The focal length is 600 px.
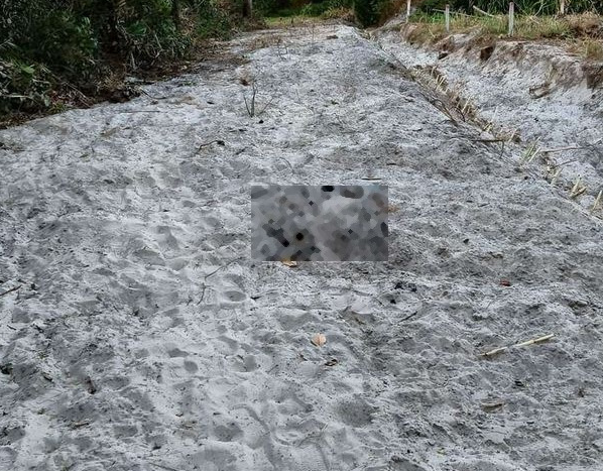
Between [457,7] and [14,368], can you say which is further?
[457,7]

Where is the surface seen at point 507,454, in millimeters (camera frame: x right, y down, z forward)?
(637, 675, 1863)

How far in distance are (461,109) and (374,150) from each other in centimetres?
199

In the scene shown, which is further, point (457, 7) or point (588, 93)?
point (457, 7)

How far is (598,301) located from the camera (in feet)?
8.59

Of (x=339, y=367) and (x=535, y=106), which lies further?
(x=535, y=106)

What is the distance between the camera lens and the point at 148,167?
159 inches

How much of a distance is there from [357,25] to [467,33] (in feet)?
24.6

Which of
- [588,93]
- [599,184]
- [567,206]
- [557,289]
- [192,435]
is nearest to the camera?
[192,435]

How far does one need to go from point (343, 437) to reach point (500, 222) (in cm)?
183

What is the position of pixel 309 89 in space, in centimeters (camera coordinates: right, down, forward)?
(8, -149, 605)

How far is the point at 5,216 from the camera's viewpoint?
341cm

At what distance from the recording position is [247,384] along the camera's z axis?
216 centimetres

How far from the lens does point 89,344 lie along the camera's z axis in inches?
92.7

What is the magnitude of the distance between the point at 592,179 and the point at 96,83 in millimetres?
4610

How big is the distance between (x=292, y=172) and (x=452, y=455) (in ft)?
8.02

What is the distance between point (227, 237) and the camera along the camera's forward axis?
3190 millimetres

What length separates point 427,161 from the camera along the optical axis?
13.4 ft

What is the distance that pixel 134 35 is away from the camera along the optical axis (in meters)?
7.13

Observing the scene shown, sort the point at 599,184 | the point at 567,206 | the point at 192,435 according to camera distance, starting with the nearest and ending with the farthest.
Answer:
the point at 192,435, the point at 567,206, the point at 599,184

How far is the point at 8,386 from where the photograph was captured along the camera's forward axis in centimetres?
214

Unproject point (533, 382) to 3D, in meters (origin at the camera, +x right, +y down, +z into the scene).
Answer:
(0.84, 0.53, 2.16)

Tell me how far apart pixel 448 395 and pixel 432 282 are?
29.9 inches
